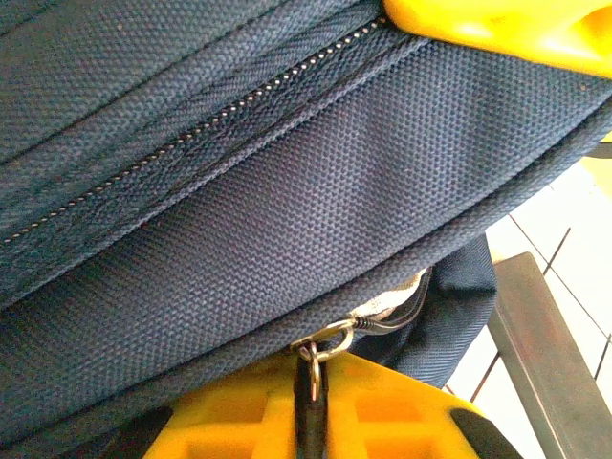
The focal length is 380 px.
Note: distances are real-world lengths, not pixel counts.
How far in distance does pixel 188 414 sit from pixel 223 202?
3.6 cm

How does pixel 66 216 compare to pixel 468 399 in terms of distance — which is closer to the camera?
pixel 66 216

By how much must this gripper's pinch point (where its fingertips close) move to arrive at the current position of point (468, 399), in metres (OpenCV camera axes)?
(0.127, 0.097, 0.200)

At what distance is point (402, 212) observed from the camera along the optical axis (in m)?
0.058

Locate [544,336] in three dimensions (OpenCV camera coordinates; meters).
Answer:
(0.208, 0.090, 0.325)

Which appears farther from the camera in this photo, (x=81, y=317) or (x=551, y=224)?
(x=551, y=224)

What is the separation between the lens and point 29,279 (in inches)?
2.41

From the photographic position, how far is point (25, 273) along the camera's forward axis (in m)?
0.061

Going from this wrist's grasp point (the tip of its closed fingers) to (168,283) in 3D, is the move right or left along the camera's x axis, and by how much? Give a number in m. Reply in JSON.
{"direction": "left", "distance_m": 0.023}

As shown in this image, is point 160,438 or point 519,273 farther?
point 519,273

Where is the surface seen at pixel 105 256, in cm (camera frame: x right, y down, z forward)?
(-3.3, 0.4, 6.2)

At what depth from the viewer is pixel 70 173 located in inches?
2.23

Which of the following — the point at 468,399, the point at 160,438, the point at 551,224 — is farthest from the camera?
the point at 551,224

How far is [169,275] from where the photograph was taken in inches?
2.37

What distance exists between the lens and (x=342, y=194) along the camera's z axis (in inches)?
2.33

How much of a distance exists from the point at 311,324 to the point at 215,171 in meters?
0.029

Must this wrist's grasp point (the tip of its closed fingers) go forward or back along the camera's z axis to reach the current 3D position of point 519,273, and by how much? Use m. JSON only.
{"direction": "forward", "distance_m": 0.244}

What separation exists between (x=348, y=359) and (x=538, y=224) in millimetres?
415

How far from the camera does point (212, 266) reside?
60 mm

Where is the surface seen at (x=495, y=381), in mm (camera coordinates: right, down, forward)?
(159, 124, 311)

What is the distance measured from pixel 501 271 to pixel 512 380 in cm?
9.2

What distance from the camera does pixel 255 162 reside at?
0.204 feet

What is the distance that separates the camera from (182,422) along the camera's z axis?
60 mm

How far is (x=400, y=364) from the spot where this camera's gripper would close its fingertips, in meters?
0.056

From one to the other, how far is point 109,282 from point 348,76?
50 millimetres

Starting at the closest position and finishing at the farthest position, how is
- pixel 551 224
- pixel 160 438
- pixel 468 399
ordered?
pixel 160 438
pixel 468 399
pixel 551 224

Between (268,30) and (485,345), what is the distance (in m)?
0.333
